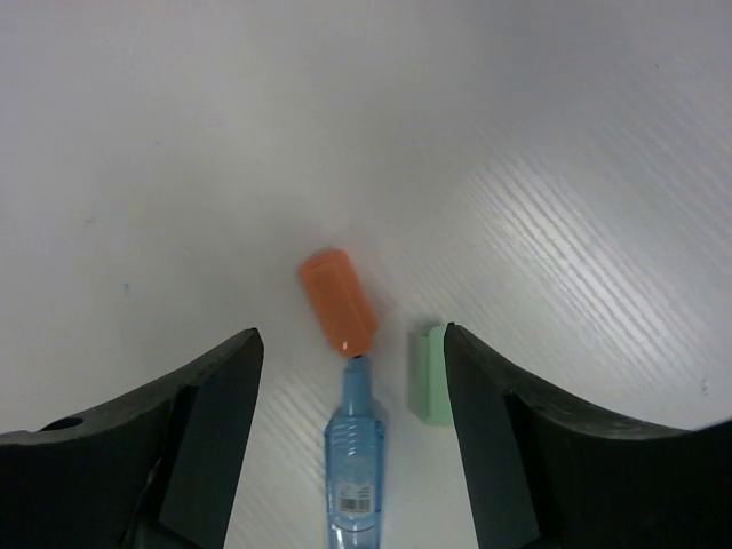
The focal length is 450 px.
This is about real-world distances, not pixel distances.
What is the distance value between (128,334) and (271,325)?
0.234ft

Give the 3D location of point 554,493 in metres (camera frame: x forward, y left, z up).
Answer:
(0.063, -0.026, -0.030)

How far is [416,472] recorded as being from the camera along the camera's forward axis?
8.17 inches

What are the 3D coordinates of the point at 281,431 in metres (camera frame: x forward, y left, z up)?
(0.212, 0.041, -0.073)

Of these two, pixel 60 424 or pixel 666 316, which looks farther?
pixel 666 316

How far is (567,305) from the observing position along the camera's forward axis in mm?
197

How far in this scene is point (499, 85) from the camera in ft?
0.636

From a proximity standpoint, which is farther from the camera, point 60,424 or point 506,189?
point 506,189

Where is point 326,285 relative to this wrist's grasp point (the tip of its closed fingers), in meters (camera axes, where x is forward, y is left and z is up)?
(0.042, 0.012, 0.016)

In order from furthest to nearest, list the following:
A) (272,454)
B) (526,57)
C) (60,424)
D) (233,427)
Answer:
(272,454)
(526,57)
(233,427)
(60,424)

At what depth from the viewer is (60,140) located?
0.214 m

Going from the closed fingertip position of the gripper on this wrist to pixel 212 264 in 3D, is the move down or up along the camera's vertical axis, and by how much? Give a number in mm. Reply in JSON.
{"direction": "up", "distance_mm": 25}

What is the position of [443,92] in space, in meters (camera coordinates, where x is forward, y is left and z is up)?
(0.196, -0.033, 0.081)

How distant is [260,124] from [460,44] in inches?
3.73

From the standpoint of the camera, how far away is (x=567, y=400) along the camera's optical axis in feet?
0.278

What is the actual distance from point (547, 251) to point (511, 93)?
0.070 meters

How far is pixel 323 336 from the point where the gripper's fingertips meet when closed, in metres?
0.061

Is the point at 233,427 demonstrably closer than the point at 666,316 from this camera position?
Yes

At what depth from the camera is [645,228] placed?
0.192 metres

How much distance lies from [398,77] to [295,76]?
0.046m

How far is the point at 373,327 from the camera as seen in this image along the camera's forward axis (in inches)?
7.61

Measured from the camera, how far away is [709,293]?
0.191 m

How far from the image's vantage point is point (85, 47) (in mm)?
210

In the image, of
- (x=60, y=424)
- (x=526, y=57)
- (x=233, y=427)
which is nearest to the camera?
(x=60, y=424)

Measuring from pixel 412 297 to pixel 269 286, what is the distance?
0.066m

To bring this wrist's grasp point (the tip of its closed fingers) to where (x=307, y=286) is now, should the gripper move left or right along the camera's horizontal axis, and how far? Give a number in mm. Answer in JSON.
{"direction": "left", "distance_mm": 21}
